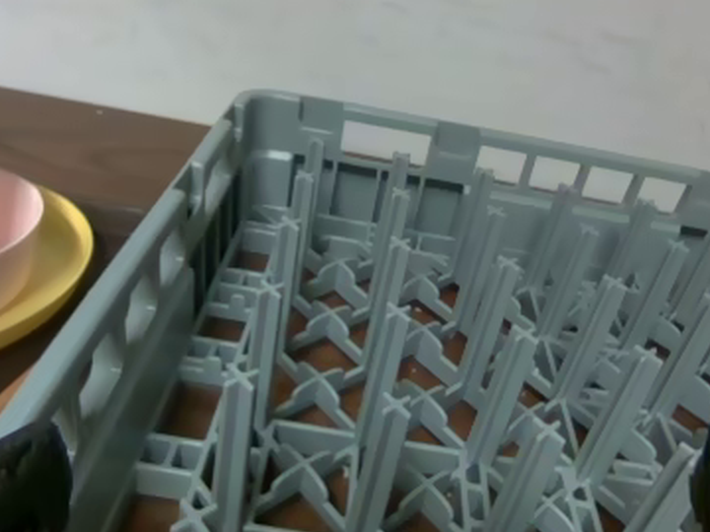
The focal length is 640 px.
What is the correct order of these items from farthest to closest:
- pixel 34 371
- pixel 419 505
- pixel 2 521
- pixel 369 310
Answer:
pixel 369 310 → pixel 419 505 → pixel 34 371 → pixel 2 521

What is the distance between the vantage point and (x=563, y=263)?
0.448m

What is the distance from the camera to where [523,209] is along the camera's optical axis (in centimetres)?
44.3

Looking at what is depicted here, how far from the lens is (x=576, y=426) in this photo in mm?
339

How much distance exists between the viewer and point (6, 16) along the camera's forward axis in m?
0.566

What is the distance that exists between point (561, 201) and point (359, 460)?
0.234m

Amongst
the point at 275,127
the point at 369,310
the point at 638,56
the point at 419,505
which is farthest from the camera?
the point at 638,56

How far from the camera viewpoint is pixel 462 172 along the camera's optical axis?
42.8 cm

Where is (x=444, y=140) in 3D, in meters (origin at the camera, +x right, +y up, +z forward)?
(0.060, 0.084, 0.424)

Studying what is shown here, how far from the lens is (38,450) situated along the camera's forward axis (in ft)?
0.298

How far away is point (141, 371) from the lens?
0.268 m

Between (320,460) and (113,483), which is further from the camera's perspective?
(320,460)

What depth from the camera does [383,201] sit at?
1.481 ft

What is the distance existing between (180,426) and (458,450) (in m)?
0.131

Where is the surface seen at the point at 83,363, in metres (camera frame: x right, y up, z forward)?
(-0.088, -0.032, 0.211)

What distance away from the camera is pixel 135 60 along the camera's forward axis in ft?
1.894

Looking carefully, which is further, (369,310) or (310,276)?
(310,276)

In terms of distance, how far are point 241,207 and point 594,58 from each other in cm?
33.1

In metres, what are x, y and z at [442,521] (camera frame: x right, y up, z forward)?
(0.037, -0.107, 0.272)

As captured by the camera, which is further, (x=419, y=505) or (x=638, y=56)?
(x=638, y=56)

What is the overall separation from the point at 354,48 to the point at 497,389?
0.373 meters

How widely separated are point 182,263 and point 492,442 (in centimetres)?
16.8

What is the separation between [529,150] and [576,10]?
0.178 metres
